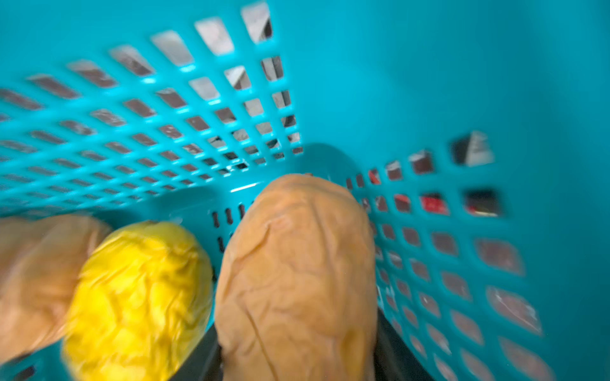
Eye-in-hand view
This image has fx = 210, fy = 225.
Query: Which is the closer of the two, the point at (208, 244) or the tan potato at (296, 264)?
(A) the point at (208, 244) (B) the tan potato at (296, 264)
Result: B
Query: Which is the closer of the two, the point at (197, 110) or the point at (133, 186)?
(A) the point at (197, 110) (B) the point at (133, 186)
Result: A
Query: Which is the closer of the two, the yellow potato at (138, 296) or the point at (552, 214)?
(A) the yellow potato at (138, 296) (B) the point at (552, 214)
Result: B
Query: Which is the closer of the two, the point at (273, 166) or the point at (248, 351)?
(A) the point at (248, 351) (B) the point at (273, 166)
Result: A
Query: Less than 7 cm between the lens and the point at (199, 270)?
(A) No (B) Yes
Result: A
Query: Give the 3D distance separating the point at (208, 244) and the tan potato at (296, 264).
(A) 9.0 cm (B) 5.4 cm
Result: A
